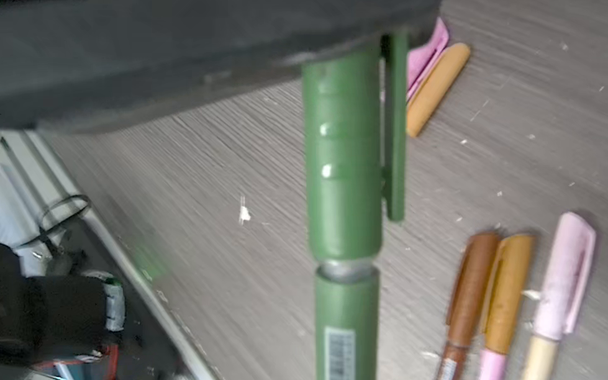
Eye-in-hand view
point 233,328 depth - 315 mm
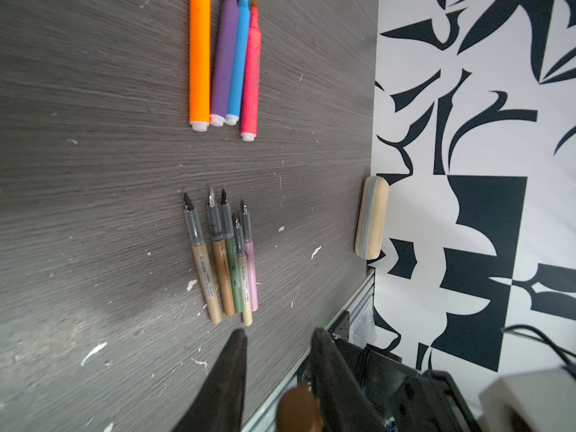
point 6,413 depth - 126 mm
